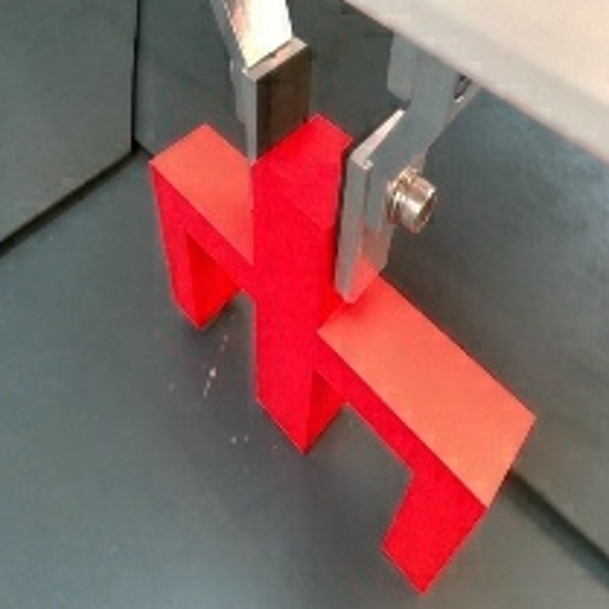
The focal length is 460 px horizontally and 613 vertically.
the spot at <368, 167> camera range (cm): 11.3
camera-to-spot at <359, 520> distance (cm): 19.0
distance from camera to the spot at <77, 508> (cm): 18.7
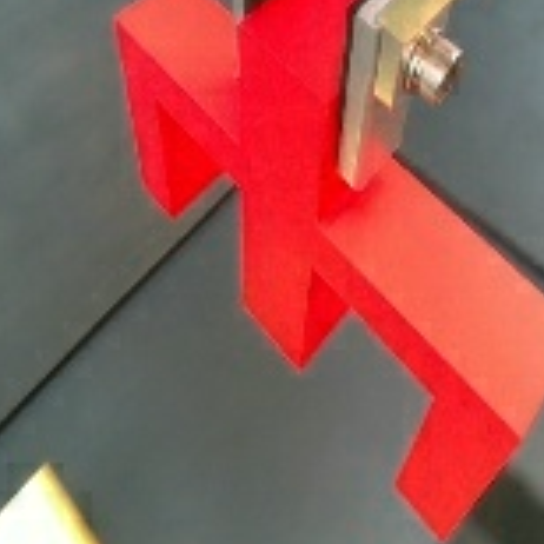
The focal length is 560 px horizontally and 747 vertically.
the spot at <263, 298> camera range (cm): 20.5
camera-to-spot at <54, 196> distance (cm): 42.5
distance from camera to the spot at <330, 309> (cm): 20.4
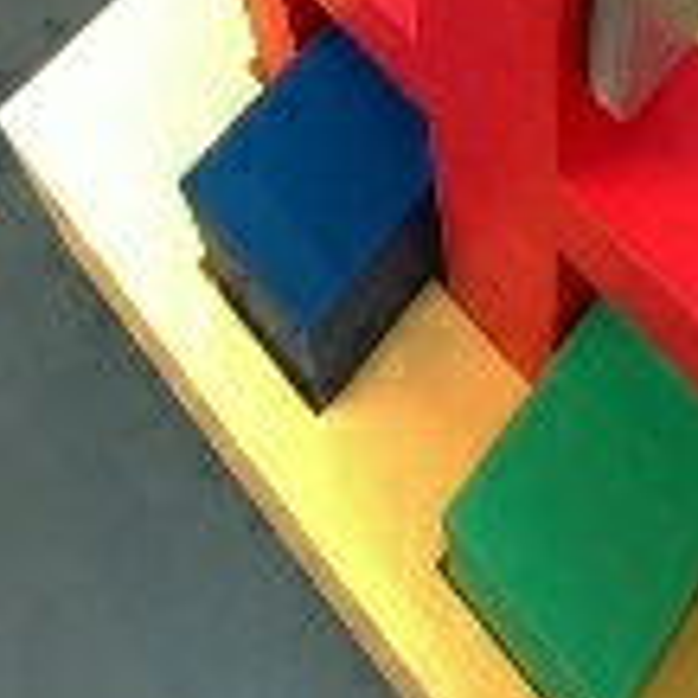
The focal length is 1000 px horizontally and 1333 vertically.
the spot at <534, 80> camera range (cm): 14.0
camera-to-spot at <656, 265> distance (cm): 14.3
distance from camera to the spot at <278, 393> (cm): 21.2
